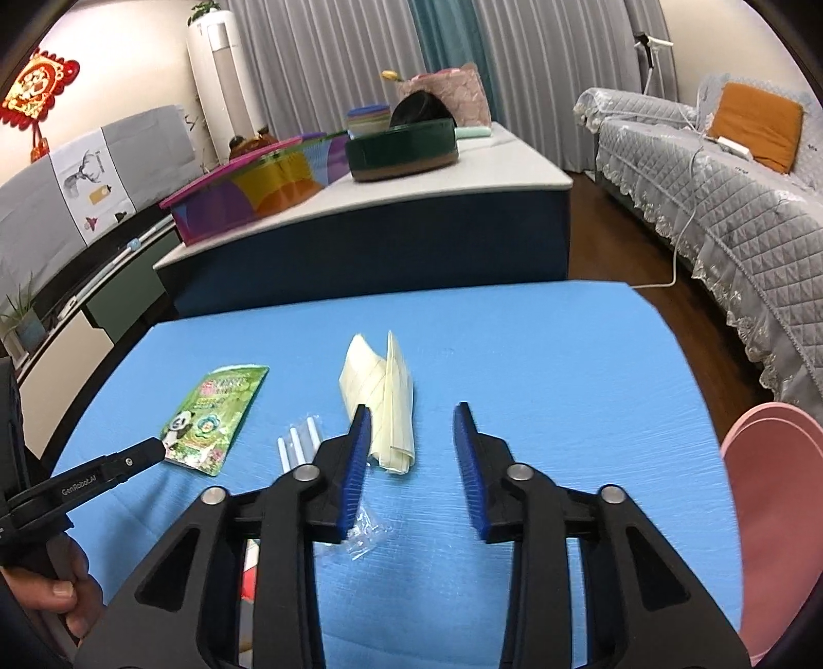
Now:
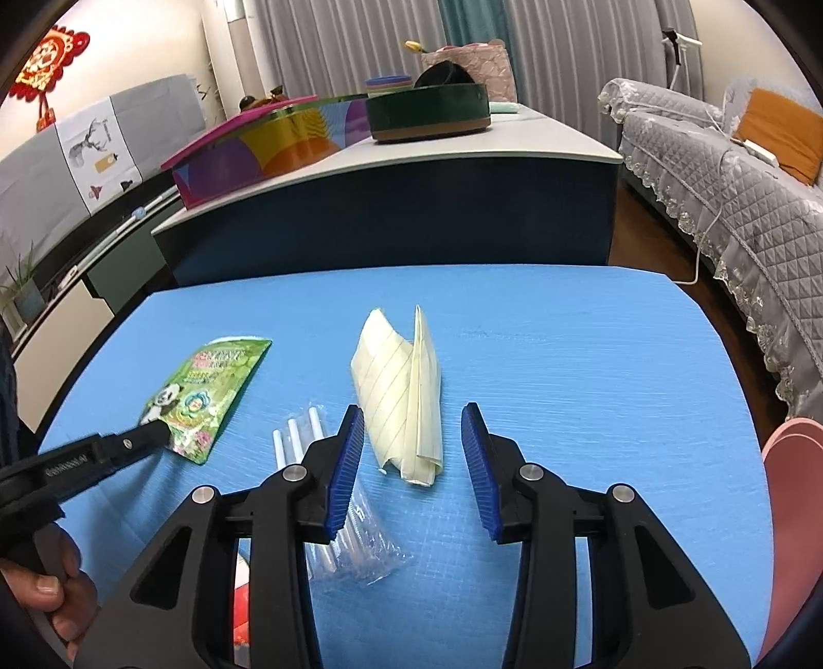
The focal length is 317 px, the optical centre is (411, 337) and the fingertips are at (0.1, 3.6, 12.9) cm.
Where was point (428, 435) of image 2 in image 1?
[400, 433]
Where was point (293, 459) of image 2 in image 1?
[296, 461]
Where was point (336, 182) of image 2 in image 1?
[322, 223]
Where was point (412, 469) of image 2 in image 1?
[388, 460]
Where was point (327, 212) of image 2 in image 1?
[315, 249]
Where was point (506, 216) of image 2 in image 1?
[472, 245]
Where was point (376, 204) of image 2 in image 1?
[357, 241]
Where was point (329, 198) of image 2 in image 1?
[316, 237]
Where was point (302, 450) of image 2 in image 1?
[304, 453]
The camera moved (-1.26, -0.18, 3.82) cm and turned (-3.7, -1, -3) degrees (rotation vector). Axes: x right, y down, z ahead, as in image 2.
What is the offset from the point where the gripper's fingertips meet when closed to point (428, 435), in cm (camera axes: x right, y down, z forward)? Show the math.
In image 1: (400, 433)
Lens distortion: small
With the camera's turn undone = (400, 433) rotated by (3.7, 1, 3) degrees = (401, 410)
Shift in x = 401 - 428 = -27 px
Pixels from centre = 401 - 411 = -10 px
Depth = (focal length × move right - pixels from centre × move ahead) / shift = (317 × (-1.26) - (-10) × 3.82) / (-27) = (-399.42 - (-38.2)) / (-27) = -361.22 / (-27) = 13.4 cm
Right of the camera ≈ 0.8 cm
Down from the camera ≈ 4.3 cm
Offset = (right, down, depth) - fingertips = (0.8, 4.3, 13.4) - (0.1, 3.6, 12.9) = (0.7, 0.7, 0.5) cm
Is that point where the fingertips would close? yes
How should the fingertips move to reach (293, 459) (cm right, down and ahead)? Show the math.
In image 1: (296, 461)
Lens distortion: significant, but it mostly cancels in the depth
With the camera's turn undone = (296, 461) rotated by (3.7, 1, 3) degrees = (299, 431)
Shift in y = 431 - 459 = -28 px
Pixels from centre = 431 - 337 = 94 px
Depth = (focal length × move down - pixels from centre × move ahead) / shift = (317 × (-0.18) - 94 × 3.82) / (-28) = (-57.06 - 359.08) / (-28) = -416.14 / (-28) = 14.9 cm
Right of the camera ≈ -6.2 cm
Down from the camera ≈ 6.4 cm
Offset = (right, down, depth) - fingertips = (-6.2, 6.4, 14.9) - (0.1, 3.6, 12.9) = (-6.3, 2.8, 2.0) cm
Is that point where the fingertips would close? no
